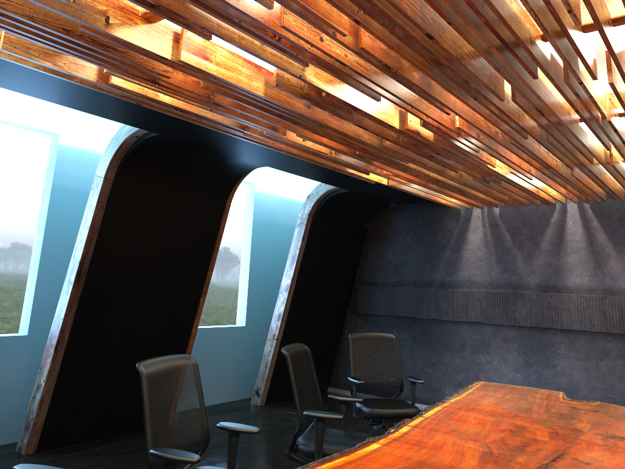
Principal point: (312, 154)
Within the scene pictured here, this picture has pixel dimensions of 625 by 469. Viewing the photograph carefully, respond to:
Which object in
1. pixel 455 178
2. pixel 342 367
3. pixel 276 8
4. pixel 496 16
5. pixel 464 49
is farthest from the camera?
pixel 342 367

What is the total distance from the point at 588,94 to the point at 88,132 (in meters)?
5.49

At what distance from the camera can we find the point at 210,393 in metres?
7.56

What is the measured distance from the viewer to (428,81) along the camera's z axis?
339 cm

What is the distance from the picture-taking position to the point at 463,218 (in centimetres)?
813

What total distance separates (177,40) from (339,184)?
4.35m

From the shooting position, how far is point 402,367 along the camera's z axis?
820 cm

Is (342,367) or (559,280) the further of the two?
(342,367)

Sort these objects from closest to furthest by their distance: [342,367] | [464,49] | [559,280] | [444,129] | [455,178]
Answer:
[464,49] < [444,129] < [455,178] < [559,280] < [342,367]

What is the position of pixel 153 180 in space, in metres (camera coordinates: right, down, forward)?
(-1.70, 0.28, 5.72)

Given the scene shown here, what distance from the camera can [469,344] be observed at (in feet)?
25.2

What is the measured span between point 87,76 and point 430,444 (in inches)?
121

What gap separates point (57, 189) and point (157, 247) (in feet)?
4.56

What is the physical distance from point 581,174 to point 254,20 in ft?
15.3

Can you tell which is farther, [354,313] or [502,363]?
[354,313]

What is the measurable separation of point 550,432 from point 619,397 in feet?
12.3

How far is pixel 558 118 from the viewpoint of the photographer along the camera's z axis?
376cm

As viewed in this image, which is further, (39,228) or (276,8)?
(39,228)

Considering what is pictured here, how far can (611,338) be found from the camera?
21.8 ft

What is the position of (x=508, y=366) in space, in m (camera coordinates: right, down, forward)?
(2.67, 2.89, 7.30)

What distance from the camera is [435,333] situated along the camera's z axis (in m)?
8.01

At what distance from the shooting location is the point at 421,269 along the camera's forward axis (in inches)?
329

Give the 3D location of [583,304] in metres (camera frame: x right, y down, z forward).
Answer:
(3.49, 1.93, 6.89)
